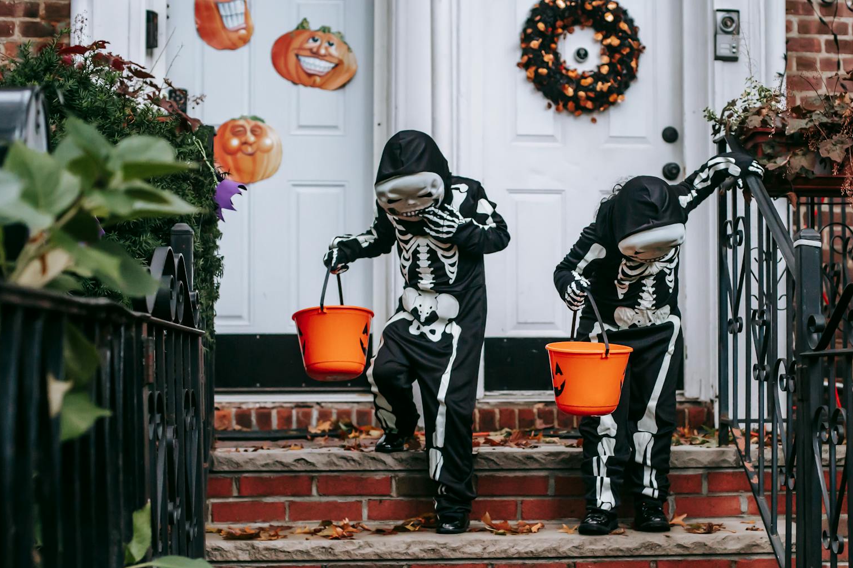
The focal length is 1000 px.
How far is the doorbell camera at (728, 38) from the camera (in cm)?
466.4
